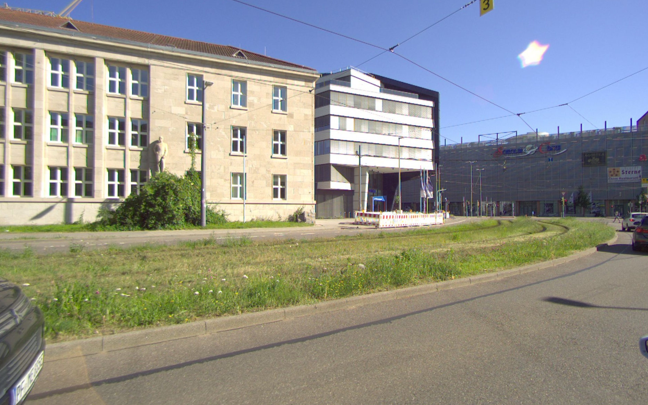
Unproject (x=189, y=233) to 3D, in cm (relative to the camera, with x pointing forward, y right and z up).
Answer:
(1790, -708, -156)

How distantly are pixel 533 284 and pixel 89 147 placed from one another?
87.1 feet

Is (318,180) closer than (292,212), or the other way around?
(292,212)

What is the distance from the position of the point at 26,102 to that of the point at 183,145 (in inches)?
380

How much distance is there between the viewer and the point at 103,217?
23215 millimetres

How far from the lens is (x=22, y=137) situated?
22.1 meters

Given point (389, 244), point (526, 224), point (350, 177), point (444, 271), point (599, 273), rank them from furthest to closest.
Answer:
1. point (350, 177)
2. point (526, 224)
3. point (389, 244)
4. point (599, 273)
5. point (444, 271)

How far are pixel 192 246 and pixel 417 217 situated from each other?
899 inches

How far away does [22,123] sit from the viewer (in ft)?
72.5

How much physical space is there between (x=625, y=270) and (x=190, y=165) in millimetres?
21790

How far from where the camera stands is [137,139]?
24.5 m

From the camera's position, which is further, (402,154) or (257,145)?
(402,154)

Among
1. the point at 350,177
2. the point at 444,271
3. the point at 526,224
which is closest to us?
the point at 444,271

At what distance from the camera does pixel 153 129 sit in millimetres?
24478

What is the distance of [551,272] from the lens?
7.83 m

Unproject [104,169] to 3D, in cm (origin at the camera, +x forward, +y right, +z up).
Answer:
(2372, -1524, 219)

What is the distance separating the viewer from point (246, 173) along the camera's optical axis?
88.0 feet

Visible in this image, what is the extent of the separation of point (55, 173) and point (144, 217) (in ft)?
44.1

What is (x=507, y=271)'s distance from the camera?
24.7 feet

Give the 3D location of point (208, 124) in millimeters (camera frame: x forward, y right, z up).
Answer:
(25822, -8722, 5646)

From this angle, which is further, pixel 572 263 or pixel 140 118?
pixel 140 118

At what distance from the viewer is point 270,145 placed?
90.4 ft

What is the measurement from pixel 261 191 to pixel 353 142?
30.1 meters
